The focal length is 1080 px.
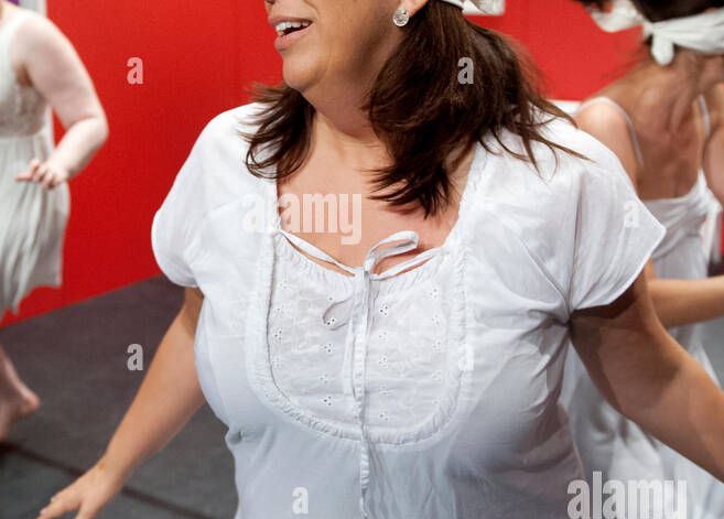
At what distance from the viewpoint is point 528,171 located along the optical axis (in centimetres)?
125

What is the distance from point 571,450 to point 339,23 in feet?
1.99

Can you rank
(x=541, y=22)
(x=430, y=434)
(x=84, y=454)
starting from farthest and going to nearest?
1. (x=541, y=22)
2. (x=84, y=454)
3. (x=430, y=434)

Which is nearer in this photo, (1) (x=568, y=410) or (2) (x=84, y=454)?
(1) (x=568, y=410)

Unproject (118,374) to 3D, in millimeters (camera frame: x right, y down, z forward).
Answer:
(-1020, 480, 4474)

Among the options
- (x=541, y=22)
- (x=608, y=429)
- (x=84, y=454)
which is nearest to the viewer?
(x=608, y=429)

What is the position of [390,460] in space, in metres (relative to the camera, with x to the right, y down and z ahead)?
(0.03, 0.23, 1.24)

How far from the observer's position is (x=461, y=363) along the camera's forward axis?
3.94ft

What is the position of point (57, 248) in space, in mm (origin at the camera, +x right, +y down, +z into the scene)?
(-985, -36, 3453)

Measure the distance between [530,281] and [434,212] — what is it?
0.46 feet

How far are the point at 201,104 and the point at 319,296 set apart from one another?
186 inches

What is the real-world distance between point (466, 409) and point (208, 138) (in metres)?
0.49

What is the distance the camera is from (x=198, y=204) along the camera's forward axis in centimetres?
136

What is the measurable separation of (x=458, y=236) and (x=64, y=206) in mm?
2443

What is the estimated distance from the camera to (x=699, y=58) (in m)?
2.14

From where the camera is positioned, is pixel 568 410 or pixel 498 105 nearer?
pixel 498 105

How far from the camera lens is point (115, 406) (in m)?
4.13

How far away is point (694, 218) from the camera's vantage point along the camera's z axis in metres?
2.21

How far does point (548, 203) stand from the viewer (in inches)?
48.3

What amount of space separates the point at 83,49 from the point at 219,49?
91 centimetres

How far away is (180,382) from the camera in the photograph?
149cm

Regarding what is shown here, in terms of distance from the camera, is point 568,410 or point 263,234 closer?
point 263,234

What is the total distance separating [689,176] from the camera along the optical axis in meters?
2.19
